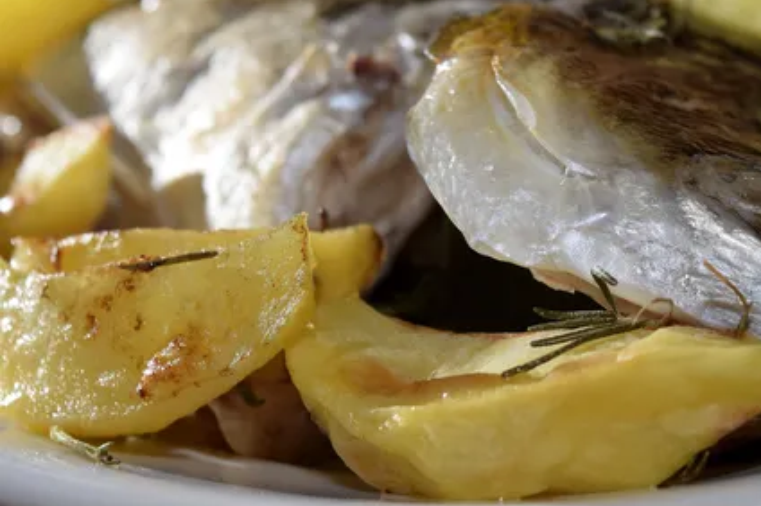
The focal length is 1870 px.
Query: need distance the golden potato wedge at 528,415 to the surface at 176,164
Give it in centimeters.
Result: They're about 11.4 cm apart.
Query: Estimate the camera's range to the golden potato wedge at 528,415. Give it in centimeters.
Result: The camera is 25.4 cm from the golden potato wedge at 528,415.
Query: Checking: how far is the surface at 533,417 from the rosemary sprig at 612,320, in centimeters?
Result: Roughly 2.1 cm in a straight line.
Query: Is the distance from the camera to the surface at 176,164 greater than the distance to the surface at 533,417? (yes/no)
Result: Yes.
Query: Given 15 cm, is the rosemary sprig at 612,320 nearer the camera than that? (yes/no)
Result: No.
